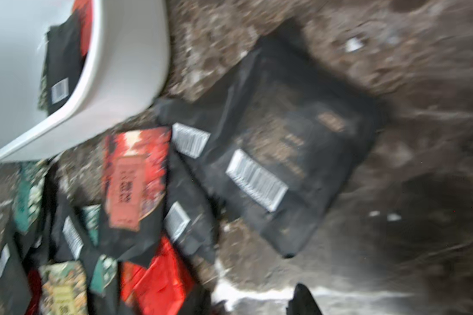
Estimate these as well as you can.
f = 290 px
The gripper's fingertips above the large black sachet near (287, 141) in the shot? no
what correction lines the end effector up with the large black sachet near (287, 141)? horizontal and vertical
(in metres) right 0.022, then up 0.013
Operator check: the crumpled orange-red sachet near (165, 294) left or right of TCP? left
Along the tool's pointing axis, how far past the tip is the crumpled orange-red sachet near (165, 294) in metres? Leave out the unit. 0.059
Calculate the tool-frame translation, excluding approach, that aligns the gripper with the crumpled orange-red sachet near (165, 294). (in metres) left 0.050, then down 0.082
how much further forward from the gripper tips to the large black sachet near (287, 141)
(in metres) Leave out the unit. 0.073
